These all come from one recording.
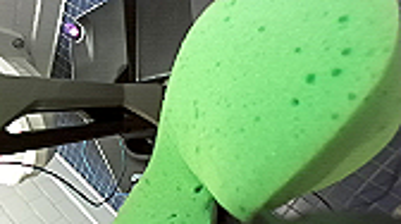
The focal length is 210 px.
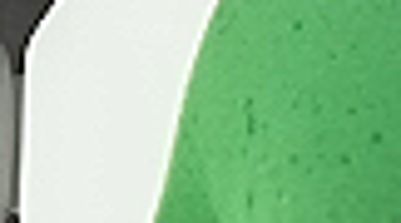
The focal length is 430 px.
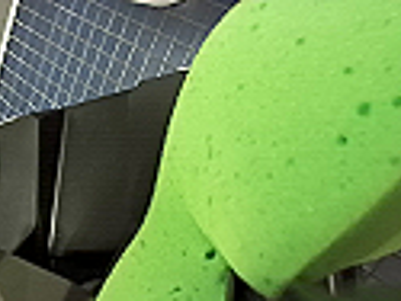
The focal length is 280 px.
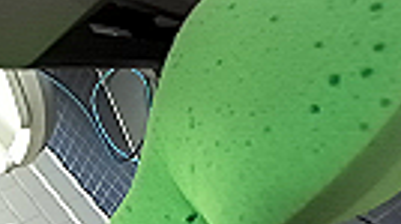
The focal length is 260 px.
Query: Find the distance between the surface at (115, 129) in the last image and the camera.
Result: 91.0 centimeters
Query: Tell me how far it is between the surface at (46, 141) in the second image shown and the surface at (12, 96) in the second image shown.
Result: 12.4 centimeters
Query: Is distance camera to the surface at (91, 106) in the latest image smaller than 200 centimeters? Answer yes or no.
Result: Yes
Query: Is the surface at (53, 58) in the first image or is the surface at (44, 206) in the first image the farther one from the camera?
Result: The surface at (53, 58) in the first image
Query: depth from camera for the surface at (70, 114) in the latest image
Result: 100.6 centimeters
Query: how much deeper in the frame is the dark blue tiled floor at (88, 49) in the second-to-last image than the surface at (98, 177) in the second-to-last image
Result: 35.1 centimeters
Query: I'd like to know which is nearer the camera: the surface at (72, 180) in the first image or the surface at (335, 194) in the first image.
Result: The surface at (335, 194) in the first image
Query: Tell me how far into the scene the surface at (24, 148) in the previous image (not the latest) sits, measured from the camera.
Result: 47.1 centimeters
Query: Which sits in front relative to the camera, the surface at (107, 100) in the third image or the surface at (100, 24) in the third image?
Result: The surface at (107, 100) in the third image
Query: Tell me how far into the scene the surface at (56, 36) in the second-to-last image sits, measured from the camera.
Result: 84.2 centimeters
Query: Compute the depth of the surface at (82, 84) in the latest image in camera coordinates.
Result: 95.8 centimeters
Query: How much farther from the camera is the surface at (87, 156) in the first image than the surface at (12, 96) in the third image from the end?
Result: 46.7 centimeters
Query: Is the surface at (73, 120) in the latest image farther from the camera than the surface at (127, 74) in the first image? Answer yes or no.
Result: Yes
